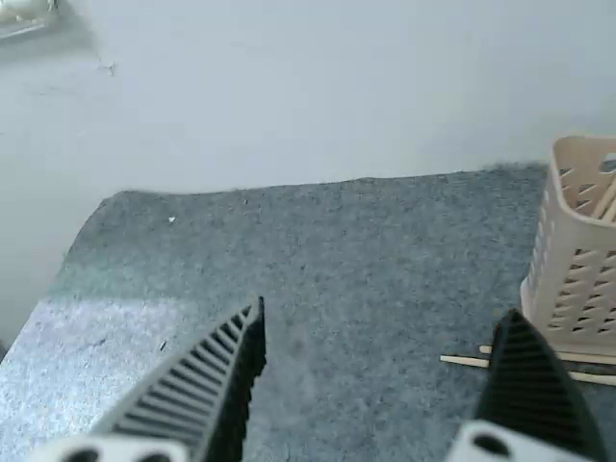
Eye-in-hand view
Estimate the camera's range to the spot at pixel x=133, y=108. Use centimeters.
52 cm.
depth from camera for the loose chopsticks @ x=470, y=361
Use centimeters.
32 cm.
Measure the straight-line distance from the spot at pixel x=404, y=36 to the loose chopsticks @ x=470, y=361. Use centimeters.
29 cm.
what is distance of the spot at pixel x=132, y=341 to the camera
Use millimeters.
406 mm.
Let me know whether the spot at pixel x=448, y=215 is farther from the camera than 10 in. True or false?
True.
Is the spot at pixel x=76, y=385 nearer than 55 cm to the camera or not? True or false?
True.
